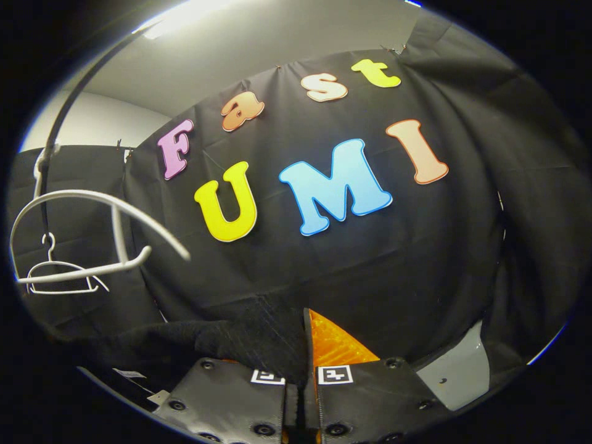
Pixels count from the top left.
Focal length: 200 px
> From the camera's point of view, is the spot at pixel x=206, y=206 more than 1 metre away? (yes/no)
no
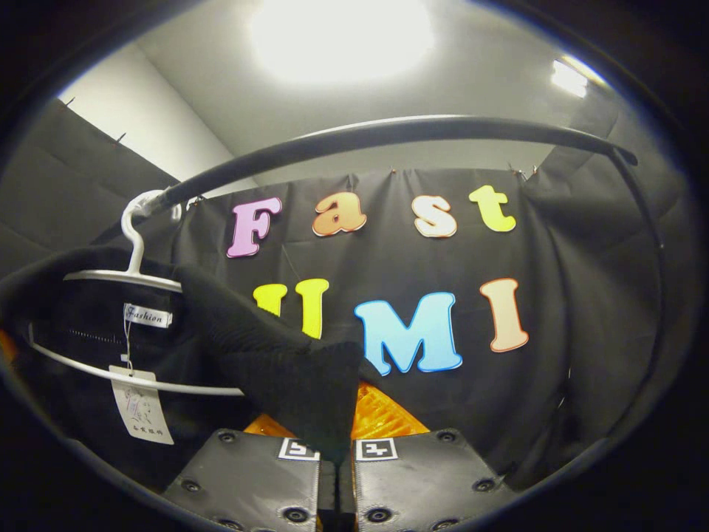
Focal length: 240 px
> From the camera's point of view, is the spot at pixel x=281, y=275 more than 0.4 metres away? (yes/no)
yes
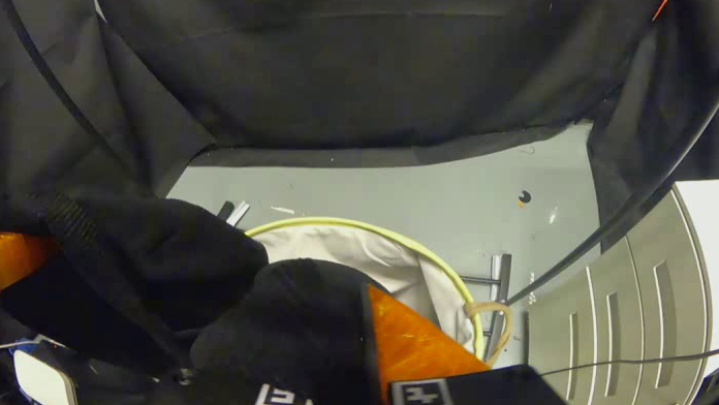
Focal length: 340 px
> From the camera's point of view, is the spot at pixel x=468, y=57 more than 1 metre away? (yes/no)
no
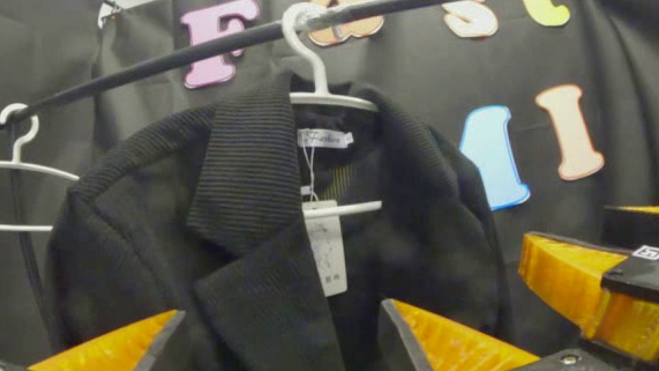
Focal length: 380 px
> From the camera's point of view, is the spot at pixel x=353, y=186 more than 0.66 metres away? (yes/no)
no
